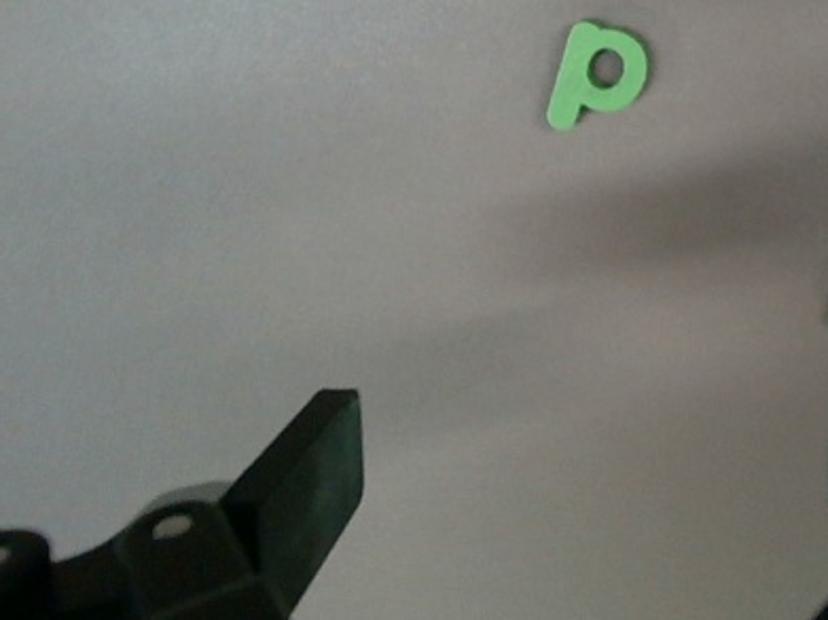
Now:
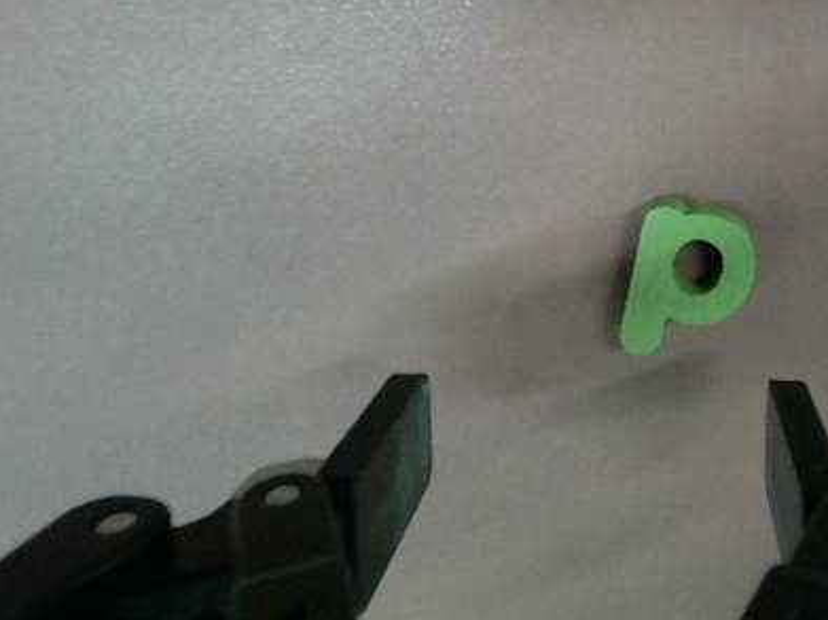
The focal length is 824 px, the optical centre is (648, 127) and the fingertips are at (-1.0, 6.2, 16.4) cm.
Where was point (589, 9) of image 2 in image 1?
out of view
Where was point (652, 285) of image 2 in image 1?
[572, 79]
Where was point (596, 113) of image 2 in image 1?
out of view
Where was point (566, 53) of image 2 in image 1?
out of view
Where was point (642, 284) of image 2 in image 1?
[565, 78]
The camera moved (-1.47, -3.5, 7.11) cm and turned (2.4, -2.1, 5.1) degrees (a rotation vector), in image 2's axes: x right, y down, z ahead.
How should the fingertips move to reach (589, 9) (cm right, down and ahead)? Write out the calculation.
In image 1: out of view, so can't triangulate
Depth by eye ≈ 16.5 cm
Right of the camera = (x - centre x) * depth / focal length = (589 - 648) * 16.5 / 824 = -1.2 cm
Down from the camera = (y - centre y) * depth / focal length = (9 - 127) * 16.5 / 824 = -2.4 cm
From the fingertips = (right, down, depth) - fingertips = (-1.2, -2.4, 16.5) - (-1.0, 6.2, 16.4) = (-0.2, -8.6, 0.1) cm
Between the fingers? no
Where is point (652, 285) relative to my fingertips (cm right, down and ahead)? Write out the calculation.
In image 1: (572, 79)
Lens distortion: small
Without the rotation = (572, 79) rotated by (-2.4, 2.1, -5.1) degrees = (600, 119)
Disparity in y = 119 - 285 = -166 px
Pixels from centre = 119 - 127 = -8 px
Depth = (focal length * move down - pixels from centre * move ahead) / disparity = (824 * (-3.5) - (-8) * 7.11) / (-166) = (-2884 - (-56.88)) / (-166) = -2827.12 / (-166) = 17.0 cm
Right of the camera = (x - centre x) * depth / focal length = (652 - 648) * 17.0 / 824 = 0.1 cm
Down from the camera = (y - centre y) * depth / focal length = (285 - 127) * 17.0 / 824 = 3.3 cm
From the fingertips = (right, down, depth) - fingertips = (0.1, 3.3, 17.0) - (-1.0, 6.2, 16.4) = (1.1, -2.9, 0.6) cm
Between the fingers? no
